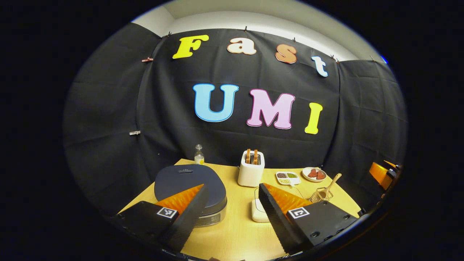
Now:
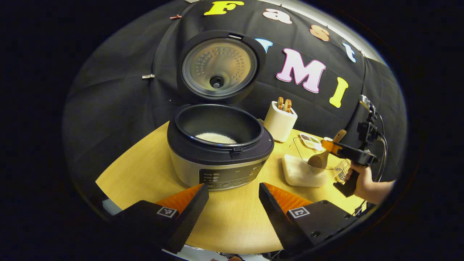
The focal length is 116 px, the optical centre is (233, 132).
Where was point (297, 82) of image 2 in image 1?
[268, 124]
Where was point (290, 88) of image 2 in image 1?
[262, 131]
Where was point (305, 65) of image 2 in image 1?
[273, 103]
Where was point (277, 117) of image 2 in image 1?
[246, 169]
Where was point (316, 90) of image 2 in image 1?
[288, 126]
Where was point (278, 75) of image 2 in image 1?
[248, 122]
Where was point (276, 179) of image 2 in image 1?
[245, 218]
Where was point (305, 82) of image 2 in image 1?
[276, 121]
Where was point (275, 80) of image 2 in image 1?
[246, 127]
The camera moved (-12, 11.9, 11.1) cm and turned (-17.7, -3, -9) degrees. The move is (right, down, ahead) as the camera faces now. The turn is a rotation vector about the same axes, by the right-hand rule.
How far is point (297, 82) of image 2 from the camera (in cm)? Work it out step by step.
Same point in image 1: (268, 124)
Lens distortion: too large to triangulate
Estimated depth ~ 62.8 cm
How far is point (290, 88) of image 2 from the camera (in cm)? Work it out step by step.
Same point in image 1: (262, 131)
Lens distortion: too large to triangulate
Estimated depth ~ 65.9 cm
